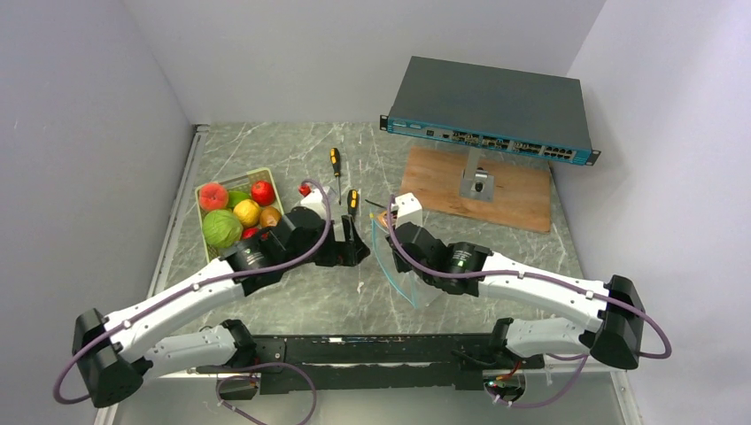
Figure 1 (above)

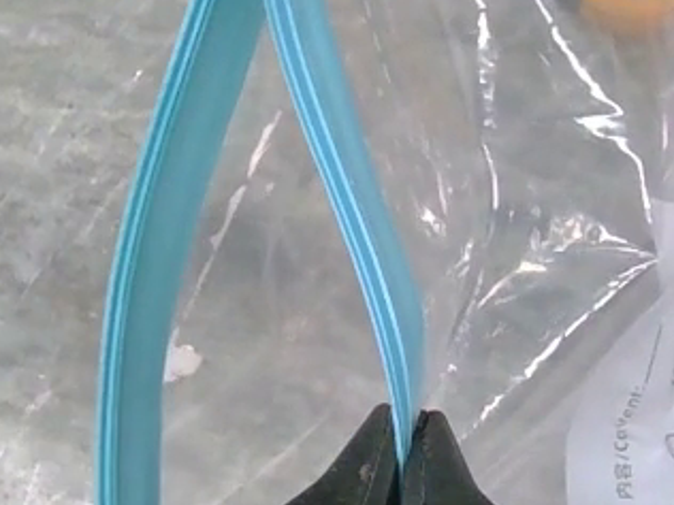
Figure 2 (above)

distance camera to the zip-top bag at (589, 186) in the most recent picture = 293mm.
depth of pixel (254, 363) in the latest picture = 305mm.
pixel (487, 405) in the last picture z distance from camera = 290mm.
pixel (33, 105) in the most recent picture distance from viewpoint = 325mm.
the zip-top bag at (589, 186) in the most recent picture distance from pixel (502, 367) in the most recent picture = 65mm.
